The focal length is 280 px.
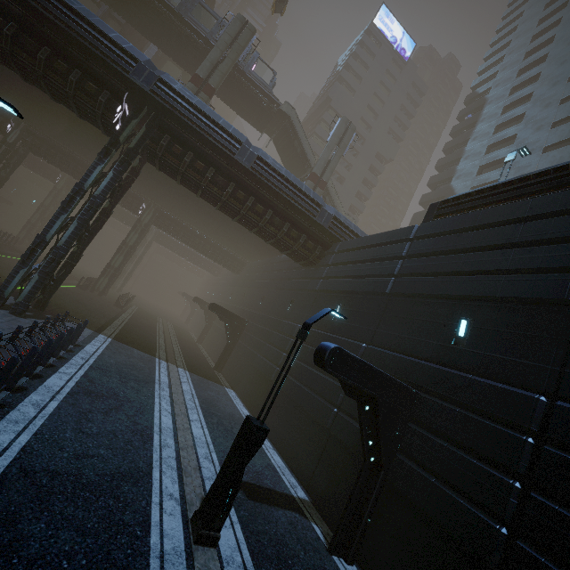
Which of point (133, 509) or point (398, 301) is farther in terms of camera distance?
point (398, 301)

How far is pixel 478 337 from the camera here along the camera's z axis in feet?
27.2

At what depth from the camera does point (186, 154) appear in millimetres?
15445

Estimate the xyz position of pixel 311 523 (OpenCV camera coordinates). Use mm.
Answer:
(799, 7249, 8672)

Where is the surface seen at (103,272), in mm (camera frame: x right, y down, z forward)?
(-19883, -1417, 31266)

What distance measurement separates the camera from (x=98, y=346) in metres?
14.7

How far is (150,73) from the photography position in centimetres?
1418

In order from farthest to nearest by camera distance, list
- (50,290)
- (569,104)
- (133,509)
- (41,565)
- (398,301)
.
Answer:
(569,104) → (50,290) → (398,301) → (133,509) → (41,565)

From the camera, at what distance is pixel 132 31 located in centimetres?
3553

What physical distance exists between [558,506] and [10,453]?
10549 millimetres

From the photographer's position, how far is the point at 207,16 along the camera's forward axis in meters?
44.5

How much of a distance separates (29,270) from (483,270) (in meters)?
19.5

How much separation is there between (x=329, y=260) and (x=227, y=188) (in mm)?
7560

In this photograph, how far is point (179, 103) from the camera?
1498 cm

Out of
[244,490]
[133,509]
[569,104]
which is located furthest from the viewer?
[569,104]

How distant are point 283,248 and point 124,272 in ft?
119

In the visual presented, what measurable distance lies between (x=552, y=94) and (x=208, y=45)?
34887 mm

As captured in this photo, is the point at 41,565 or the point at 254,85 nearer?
the point at 41,565

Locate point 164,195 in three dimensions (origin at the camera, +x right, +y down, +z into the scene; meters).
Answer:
(-11.90, -8.83, 28.11)

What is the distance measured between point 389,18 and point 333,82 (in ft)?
58.3

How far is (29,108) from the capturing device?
23.7 m

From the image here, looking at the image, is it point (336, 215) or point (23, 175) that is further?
point (23, 175)

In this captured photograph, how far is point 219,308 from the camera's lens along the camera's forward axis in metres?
24.0
